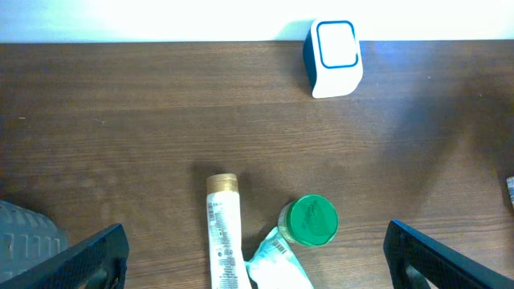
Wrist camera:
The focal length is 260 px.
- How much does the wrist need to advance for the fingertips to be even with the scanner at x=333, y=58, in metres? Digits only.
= 0.408
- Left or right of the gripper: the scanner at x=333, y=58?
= right
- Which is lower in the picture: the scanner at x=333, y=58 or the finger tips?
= the finger tips
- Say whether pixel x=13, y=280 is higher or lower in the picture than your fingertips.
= lower
